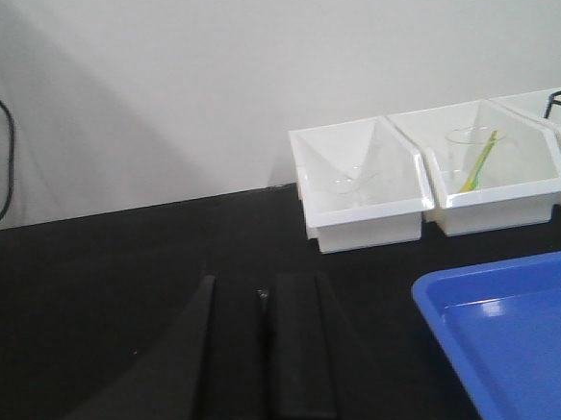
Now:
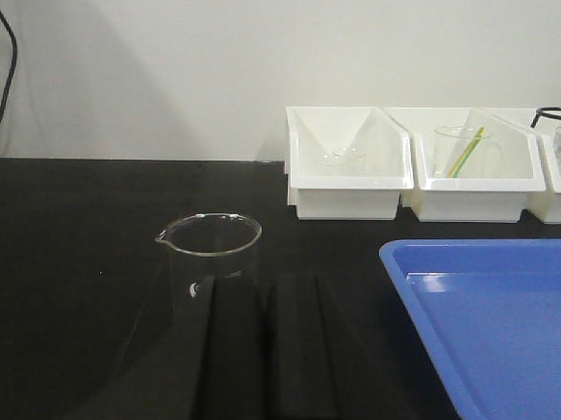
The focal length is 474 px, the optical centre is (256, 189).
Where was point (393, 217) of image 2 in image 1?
[418, 237]
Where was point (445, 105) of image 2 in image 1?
[452, 100]
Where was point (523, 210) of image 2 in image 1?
[554, 206]
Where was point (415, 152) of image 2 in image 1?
[430, 169]
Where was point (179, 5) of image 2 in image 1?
[166, 49]
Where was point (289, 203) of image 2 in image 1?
[309, 236]
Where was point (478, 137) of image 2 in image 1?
[493, 141]
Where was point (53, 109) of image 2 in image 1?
[60, 171]
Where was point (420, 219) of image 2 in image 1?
[448, 234]
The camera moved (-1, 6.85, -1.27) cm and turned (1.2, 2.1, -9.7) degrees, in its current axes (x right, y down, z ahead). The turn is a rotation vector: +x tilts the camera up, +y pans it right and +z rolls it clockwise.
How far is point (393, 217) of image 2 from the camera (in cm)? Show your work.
Match in image 1: (418, 237)
Lens distortion: small
Without the rotation = (418, 237) rotated by (-1.2, -2.1, 9.7) degrees = (388, 271)
Shift in y = 271 − 217 = 54 px
Pixels from centre = 271 − 189 = 82 px
Depth = (focal length × move down − pixels from centre × move ahead) / shift = (474 × 6.85 − 82 × (-1.27)) / 54 = (3246.9 − (-104.14)) / 54 = 3351.04 / 54 = 62.1 cm
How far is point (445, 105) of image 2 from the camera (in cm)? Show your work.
Match in image 1: (452, 100)
Lens distortion: small
Without the rotation = (452, 100) rotated by (-1.2, -2.1, 9.7) degrees = (443, 144)
Shift in y = 144 − 105 = 39 px
Pixels from centre = 144 − 189 = -45 px
Depth = (focal length × move down − pixels from centre × move ahead) / shift = (474 × 6.85 − (-45) × (-1.27)) / 39 = (3246.9 − 57.15) / 39 = 3189.75 / 39 = 81.8 cm
